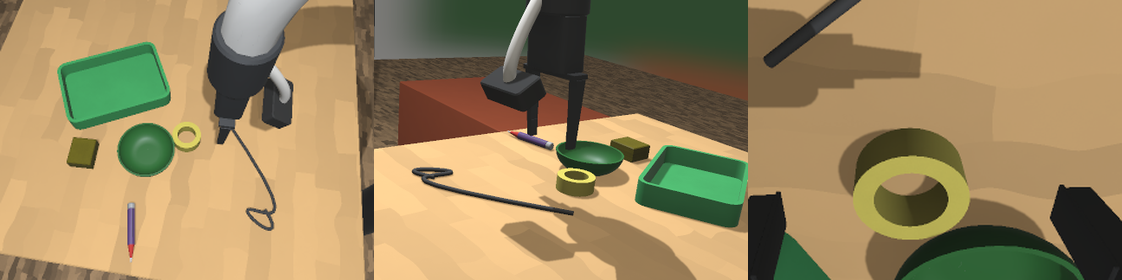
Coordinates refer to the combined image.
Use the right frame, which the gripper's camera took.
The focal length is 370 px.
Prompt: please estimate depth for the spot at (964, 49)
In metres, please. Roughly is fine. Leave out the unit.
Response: 0.14

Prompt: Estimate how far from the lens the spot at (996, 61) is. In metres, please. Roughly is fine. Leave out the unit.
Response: 0.15

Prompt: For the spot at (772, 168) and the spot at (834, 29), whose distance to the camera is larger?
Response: spot at (772, 168)

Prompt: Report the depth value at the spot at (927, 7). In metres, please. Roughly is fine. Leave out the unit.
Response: 0.13

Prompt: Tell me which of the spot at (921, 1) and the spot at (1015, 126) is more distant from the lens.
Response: spot at (1015, 126)

